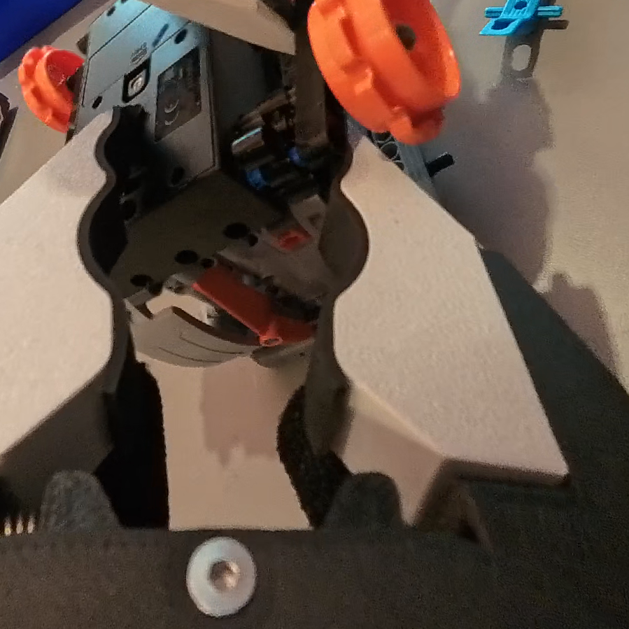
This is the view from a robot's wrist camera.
1. How far off is pixel column 269, row 187 from whoever took this picture? Round it. Reply in plain English.
Pixel column 269, row 187 appears at a camera distance of 12 centimeters.
2. Pixel column 244, row 128 — depth? Round it. Reply in plain English.
From the lens, pixel column 244, row 128 is about 12 centimeters away.
3. How far is it from pixel column 20, row 445 over to pixel column 269, row 187? Round it. Reply in plain English.
A string stretched from pixel column 20, row 445 to pixel column 269, row 187 would measure 7 centimeters.
4. For this image, determine the depth of pixel column 276, row 89. Round it. Reply in plain English.
The z-distance from the camera to pixel column 276, row 89 is 13 centimeters.
5. Does pixel column 263, row 382 fall at a range of less than 50 centimeters from the camera?
Yep
6. Could you check which is nearer to the camera, pixel column 360, row 132 or pixel column 195, row 532? Reply in plain English.
Between pixel column 360, row 132 and pixel column 195, row 532, the one closer to the camera is pixel column 195, row 532.
7. Looking at this photo, what's the depth of pixel column 20, row 445? Round it. Reply in plain English.
The picture puts pixel column 20, row 445 at a depth of 6 centimeters.
8. Based on this photo, what's the distance between pixel column 244, row 128 and pixel column 263, row 382? Round it. Reply in plain English.
Measured point to point, pixel column 244, row 128 and pixel column 263, row 382 are 13 centimeters apart.
